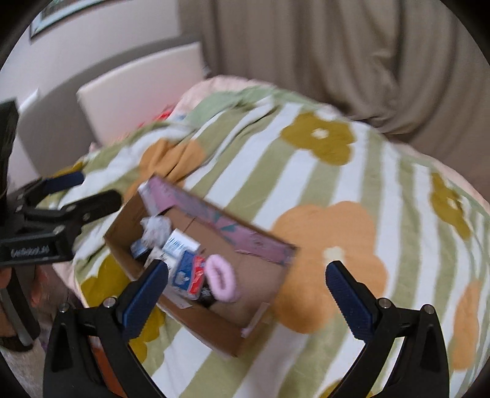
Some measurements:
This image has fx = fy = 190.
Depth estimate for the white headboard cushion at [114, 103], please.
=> 55.2 centimetres
